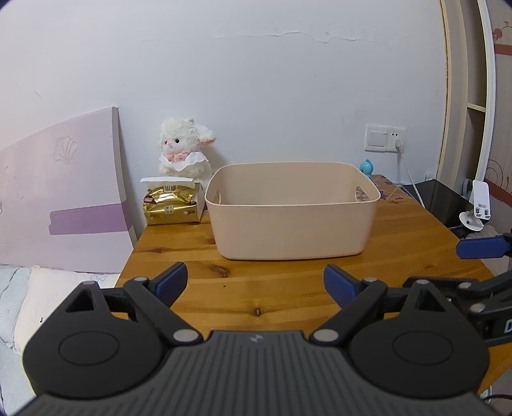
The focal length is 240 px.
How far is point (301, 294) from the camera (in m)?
0.35
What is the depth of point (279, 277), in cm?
38.2
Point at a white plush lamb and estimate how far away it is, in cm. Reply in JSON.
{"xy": [182, 138], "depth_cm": 57.6}
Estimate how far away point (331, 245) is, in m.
0.39
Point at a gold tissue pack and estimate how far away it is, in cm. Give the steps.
Position in the image: (173, 200)
Edges: (171, 176), (174, 223)
Size in the image = √((174 − 171)² + (223 − 176)²) = 47 px
Real size ≈ 10.9 cm
Distance = focal length × real size / size in the image = 240 × 10.9 / 47 = 55.7 cm
